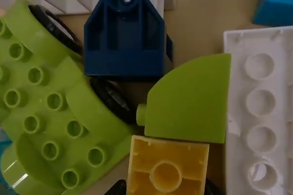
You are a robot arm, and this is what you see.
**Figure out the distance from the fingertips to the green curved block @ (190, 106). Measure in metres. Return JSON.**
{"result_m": 0.047}

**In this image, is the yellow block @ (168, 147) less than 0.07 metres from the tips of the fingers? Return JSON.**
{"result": true}

